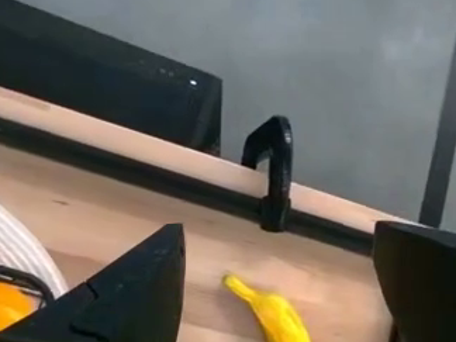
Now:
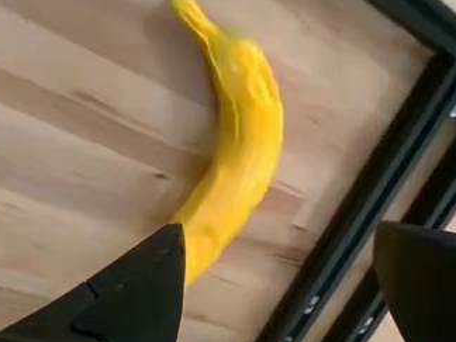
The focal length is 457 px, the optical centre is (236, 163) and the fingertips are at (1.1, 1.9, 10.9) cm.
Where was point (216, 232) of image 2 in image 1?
out of view
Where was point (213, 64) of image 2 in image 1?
[257, 314]
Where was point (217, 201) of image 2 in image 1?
out of view
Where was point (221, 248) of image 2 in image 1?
out of view
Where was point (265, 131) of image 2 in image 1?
out of view
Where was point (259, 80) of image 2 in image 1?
[287, 318]
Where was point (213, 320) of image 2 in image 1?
out of view
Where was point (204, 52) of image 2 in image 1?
[251, 308]
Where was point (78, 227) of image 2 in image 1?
out of view
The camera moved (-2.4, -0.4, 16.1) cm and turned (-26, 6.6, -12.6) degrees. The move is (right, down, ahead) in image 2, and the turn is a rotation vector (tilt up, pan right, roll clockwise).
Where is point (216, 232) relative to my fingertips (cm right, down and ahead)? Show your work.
Match in image 1: out of view, so can't triangulate
Depth ~ 25.3 cm
Right of the camera = (x - centre x) * depth / focal length = (216 - 236) * 25.3 / 457 = -1.1 cm
Down from the camera = (y - centre y) * depth / focal length = (232 - 163) * 25.3 / 457 = 3.8 cm
From the fingertips = (right, down, depth) - fingertips = (-1.1, 3.8, 25.3) - (1.1, 1.9, 10.9) = (-2.2, 1.9, 14.4) cm
Between the fingers? no
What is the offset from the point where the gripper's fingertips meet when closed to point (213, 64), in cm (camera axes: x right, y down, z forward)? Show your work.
Match in image 1: (257, 314)
Lens distortion: small, but the parallax is too slight for a reliable depth
Depth ~ 23.6 cm
Right of the camera = (x - centre x) * depth / focal length = (213 - 236) * 23.6 / 457 = -1.2 cm
Down from the camera = (y - centre y) * depth / focal length = (64 - 163) * 23.6 / 457 = -5.1 cm
From the fingertips = (right, down, depth) - fingertips = (-1.2, -5.1, 23.6) - (1.1, 1.9, 10.9) = (-2.3, -7.0, 12.7) cm
Between the fingers? no
